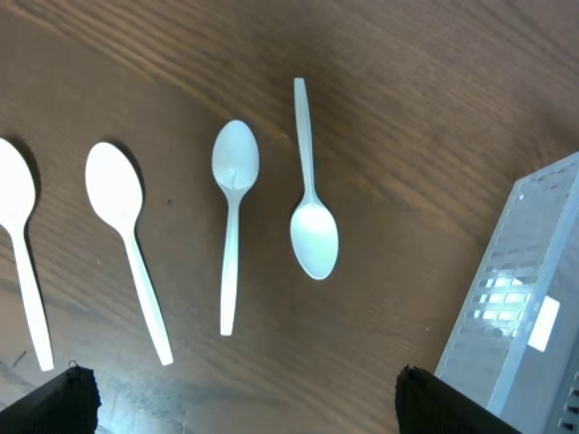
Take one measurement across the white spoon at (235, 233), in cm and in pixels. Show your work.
Physical size: about 14.3 cm
Endpoints: (235, 121), (235, 301)
Size in the image = 301 - 121 = 180 px
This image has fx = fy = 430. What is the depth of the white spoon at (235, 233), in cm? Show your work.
Distance from the camera = focal length * physical size / size in the image = 430 * 14.3 / 180 = 34.2 cm
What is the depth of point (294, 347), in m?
0.33
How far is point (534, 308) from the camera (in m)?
0.27
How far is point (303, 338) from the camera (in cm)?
33.3
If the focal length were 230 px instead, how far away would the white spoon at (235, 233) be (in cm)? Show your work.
Distance from the camera = focal length * physical size / size in the image = 230 * 14.3 / 180 = 18.3 cm
